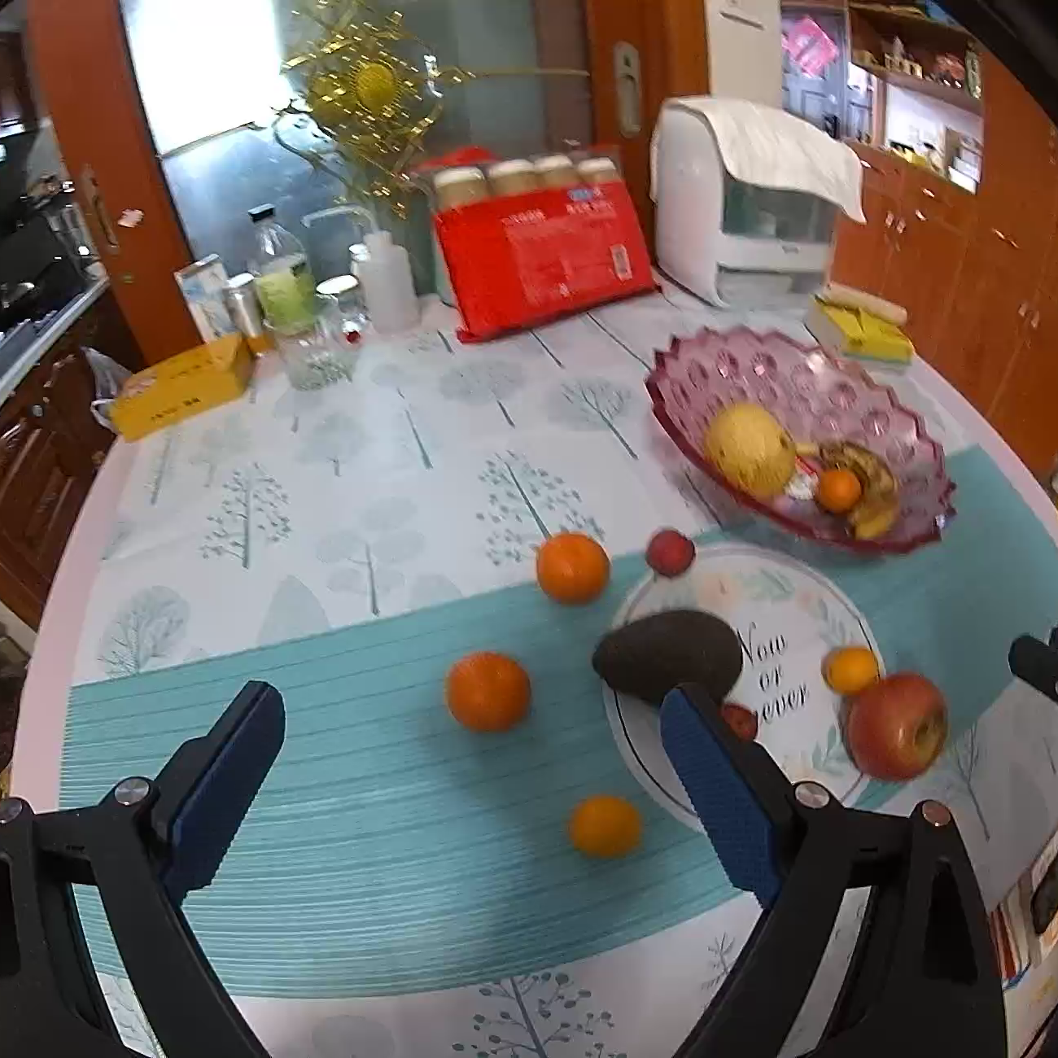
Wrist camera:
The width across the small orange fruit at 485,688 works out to 1.7 inches.
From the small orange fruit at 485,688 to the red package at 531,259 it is 18.1 inches.
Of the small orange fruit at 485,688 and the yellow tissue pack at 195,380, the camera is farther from the yellow tissue pack.
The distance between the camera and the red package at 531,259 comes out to 18.9 inches.
